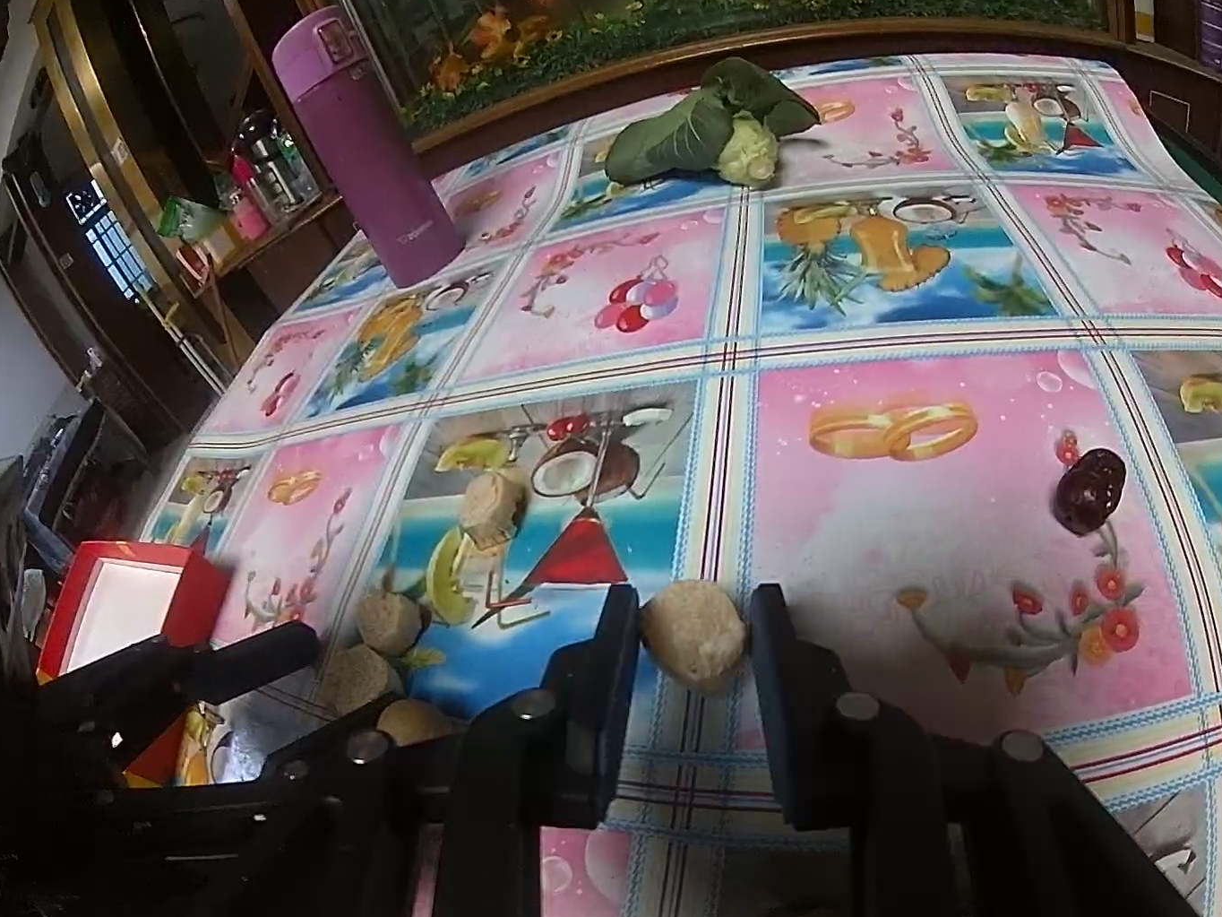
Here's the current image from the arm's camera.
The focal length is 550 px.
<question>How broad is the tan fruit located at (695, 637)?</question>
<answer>about 0.027 metres</answer>
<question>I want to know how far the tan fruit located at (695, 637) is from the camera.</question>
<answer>about 0.123 metres</answer>
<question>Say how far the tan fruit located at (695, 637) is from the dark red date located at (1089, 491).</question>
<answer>about 0.110 metres</answer>
